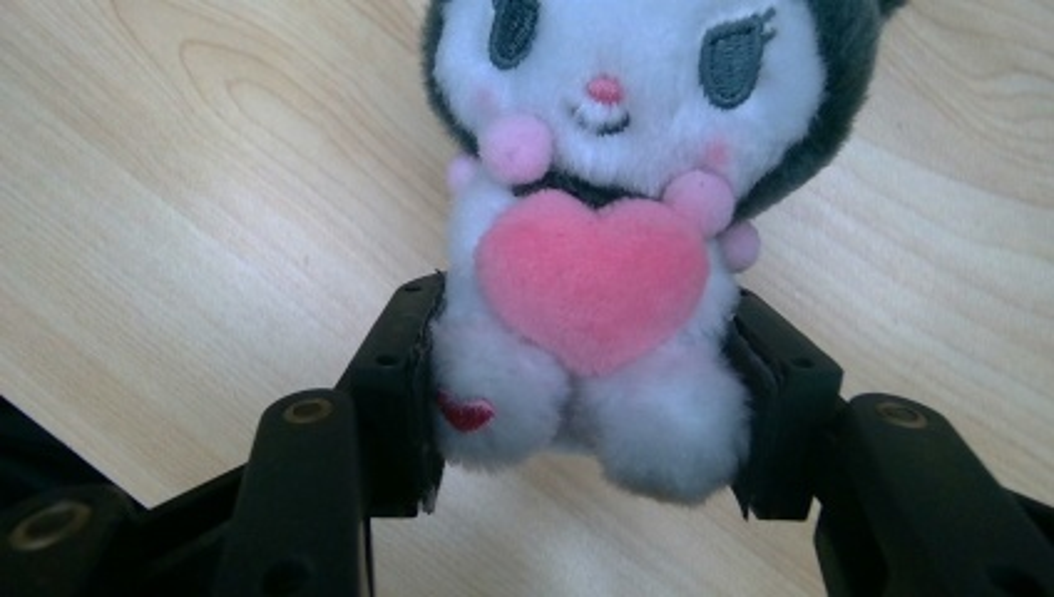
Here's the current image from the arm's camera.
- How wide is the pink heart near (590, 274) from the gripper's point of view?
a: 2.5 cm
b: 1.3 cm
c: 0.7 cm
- a: 2.5 cm
